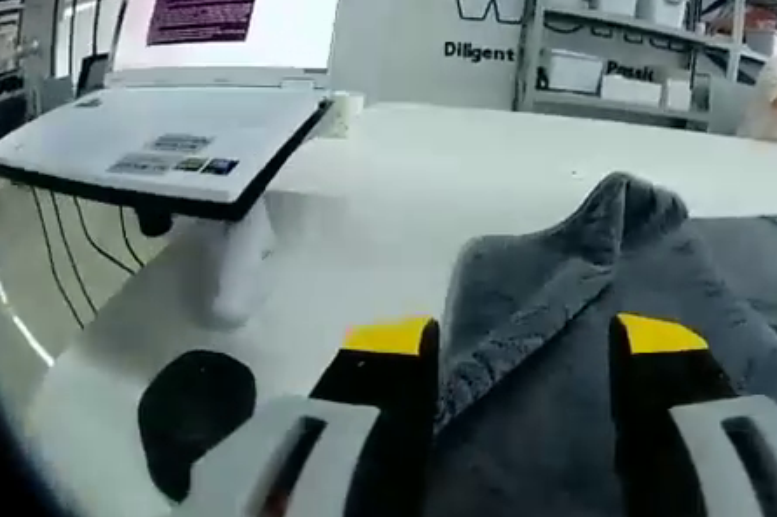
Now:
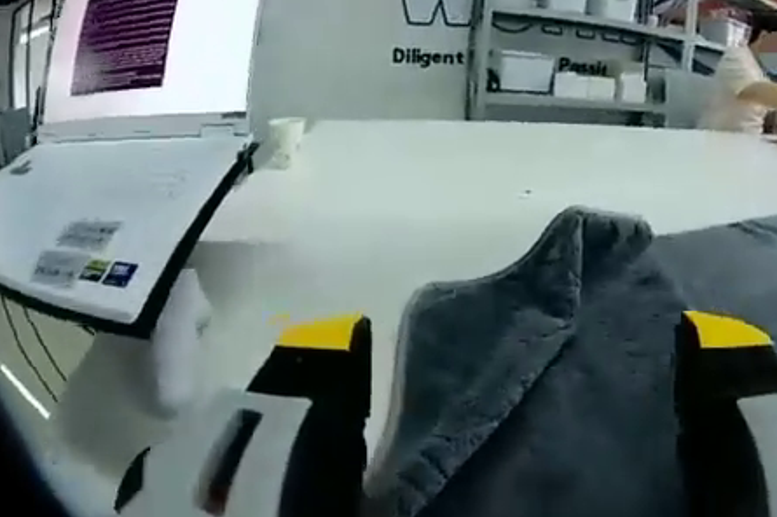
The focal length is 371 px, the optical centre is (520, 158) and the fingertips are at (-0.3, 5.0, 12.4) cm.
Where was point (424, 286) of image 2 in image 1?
[478, 237]
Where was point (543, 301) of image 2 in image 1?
[586, 251]
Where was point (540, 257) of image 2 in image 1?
[586, 216]
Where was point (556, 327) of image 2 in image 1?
[596, 272]
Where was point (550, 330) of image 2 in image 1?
[591, 274]
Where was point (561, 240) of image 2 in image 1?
[606, 198]
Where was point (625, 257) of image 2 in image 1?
[661, 227]
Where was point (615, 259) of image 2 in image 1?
[652, 227]
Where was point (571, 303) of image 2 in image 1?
[612, 252]
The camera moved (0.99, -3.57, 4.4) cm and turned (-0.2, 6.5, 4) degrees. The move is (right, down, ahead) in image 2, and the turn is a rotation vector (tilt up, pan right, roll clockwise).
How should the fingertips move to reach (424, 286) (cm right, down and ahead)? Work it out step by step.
Same point in image 1: (478, 237)
Lens distortion: too large to triangulate
Depth: about 32.0 cm
Right of the camera: about -8.9 cm
Down from the camera: about 11.8 cm
Offset = (right, down, depth) - fingertips = (-8.9, 11.8, 32.0) - (-0.3, 5.0, 12.4) = (-8.6, 6.8, 19.6) cm
Between the fingers? no
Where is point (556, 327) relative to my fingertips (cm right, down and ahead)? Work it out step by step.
Same point in image 1: (596, 272)
Lens distortion: too large to triangulate
Depth: about 25.4 cm
Right of the camera: about 2.6 cm
Down from the camera: about 12.5 cm
Offset = (right, down, depth) - fingertips = (2.6, 12.5, 25.4) - (-0.3, 5.0, 12.4) = (2.9, 7.5, 13.0) cm
Between the fingers? no
